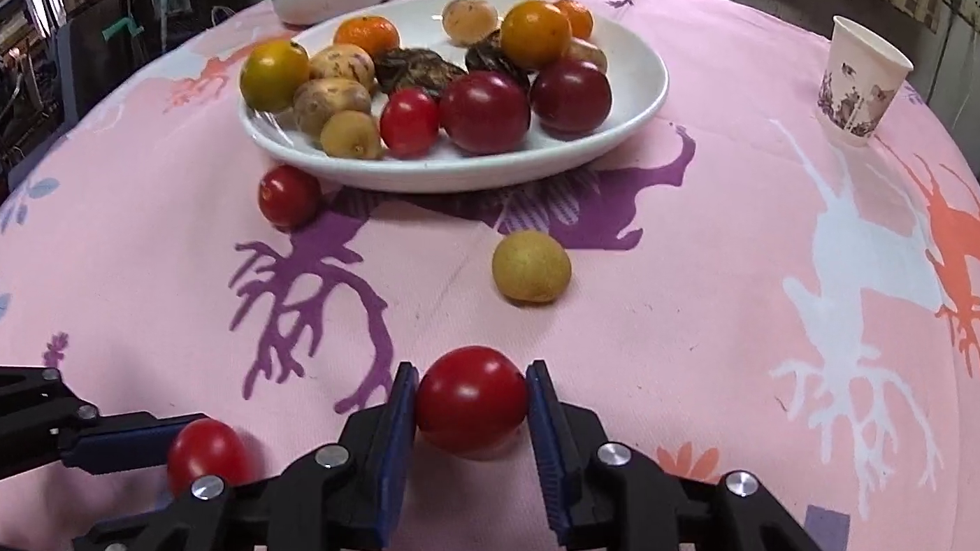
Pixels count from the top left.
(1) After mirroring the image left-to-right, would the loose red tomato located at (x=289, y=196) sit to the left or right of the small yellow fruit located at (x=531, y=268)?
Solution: Right
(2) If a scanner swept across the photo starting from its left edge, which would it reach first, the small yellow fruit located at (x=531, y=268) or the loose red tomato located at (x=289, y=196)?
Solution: The loose red tomato
